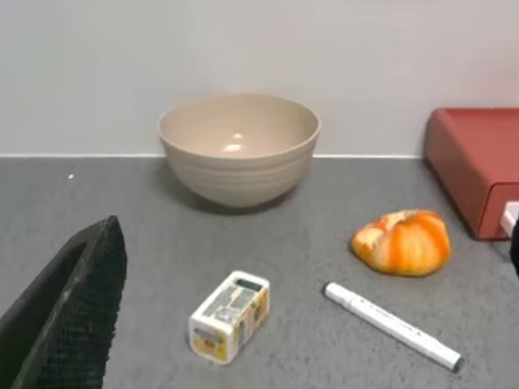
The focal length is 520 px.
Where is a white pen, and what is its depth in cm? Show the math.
Pixel: (357, 304)
Opposite edges: (325, 286), (460, 364)
Span in the image = sqrt((460 - 325)^2 + (364 - 286)^2) = 156 px
Real span: about 14.6 cm
Depth = focal length * real span / span in the image = 520 * 14.6 / 156 = 48.7 cm
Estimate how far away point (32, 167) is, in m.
0.74
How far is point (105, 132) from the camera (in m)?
0.76
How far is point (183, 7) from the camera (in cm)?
66.5
